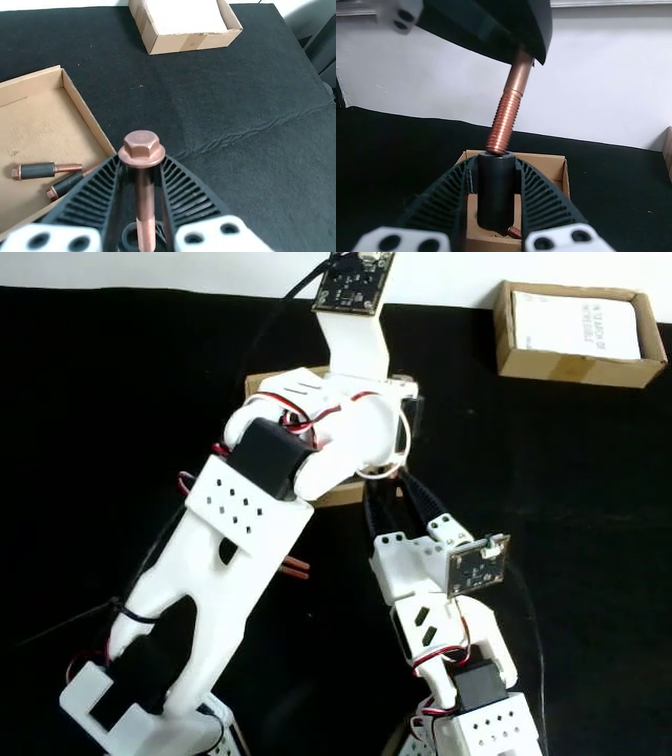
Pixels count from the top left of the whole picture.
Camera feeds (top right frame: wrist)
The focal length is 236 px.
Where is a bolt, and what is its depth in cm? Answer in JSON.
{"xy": [506, 116], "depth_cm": 12.8}
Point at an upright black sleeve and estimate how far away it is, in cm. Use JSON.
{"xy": [494, 194], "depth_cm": 12.2}
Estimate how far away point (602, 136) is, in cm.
46.9
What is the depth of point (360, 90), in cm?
63.8
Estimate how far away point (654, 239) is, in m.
0.264
